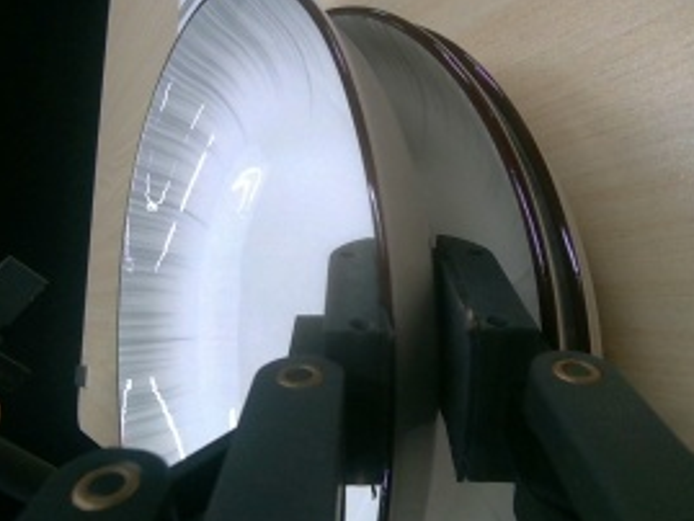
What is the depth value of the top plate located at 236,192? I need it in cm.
It's 20.4 centimetres away.
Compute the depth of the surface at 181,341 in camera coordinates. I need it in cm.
Around 22.0 centimetres.
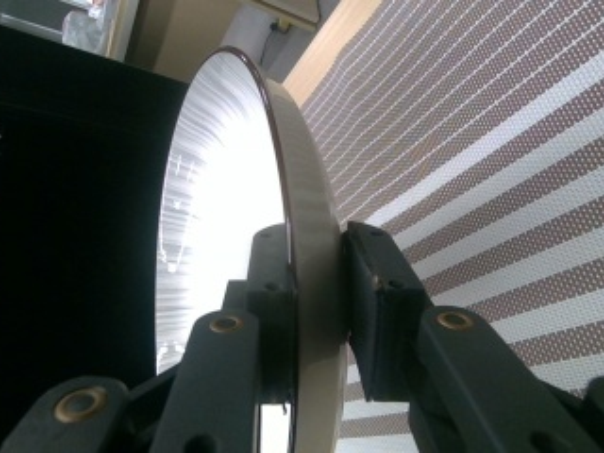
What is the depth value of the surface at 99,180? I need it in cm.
It's 140.3 centimetres away.
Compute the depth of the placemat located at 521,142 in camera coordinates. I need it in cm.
Around 20.6 centimetres.
